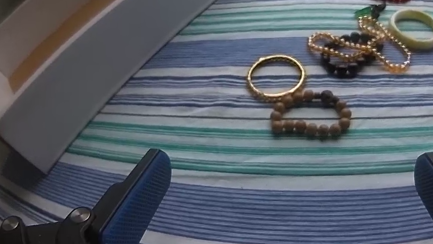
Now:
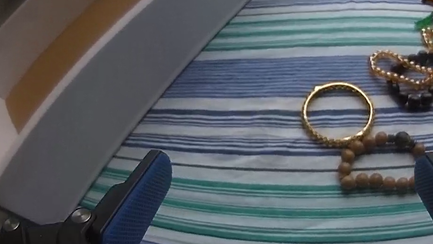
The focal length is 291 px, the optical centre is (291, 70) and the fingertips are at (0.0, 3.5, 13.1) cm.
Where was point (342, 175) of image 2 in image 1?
[273, 121]
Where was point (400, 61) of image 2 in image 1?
[332, 39]
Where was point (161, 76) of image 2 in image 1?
[141, 52]
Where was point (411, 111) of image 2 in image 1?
[339, 77]
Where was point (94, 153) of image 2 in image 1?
[83, 108]
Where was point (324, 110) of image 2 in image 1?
[266, 75]
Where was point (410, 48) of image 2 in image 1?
[346, 31]
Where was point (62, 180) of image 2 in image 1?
[55, 125]
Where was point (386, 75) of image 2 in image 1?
[318, 49]
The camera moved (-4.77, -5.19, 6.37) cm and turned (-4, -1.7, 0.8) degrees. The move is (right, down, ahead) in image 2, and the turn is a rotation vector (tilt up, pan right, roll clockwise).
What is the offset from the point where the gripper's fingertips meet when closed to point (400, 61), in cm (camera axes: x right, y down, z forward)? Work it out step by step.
Same point in image 1: (332, 39)
Lens distortion: too large to triangulate
Depth by eye ~ 26.8 cm
Right of the camera ~ 10.7 cm
Down from the camera ~ -0.9 cm
Offset = (right, down, depth) - fingertips = (10.7, -0.9, 26.8) - (0.0, 3.5, 13.1) = (10.7, -4.4, 13.7) cm
If I closed now, would that point be between the fingertips? no
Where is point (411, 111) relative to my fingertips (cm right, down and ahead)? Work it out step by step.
Same point in image 1: (339, 77)
Lens distortion: too large to triangulate
Depth by eye ~ 24.6 cm
Right of the camera ~ 10.9 cm
Down from the camera ~ 3.7 cm
Offset = (right, down, depth) - fingertips = (10.9, 3.7, 24.6) - (0.0, 3.5, 13.1) = (10.9, 0.2, 11.5) cm
If I closed now, would that point be between the fingertips? no
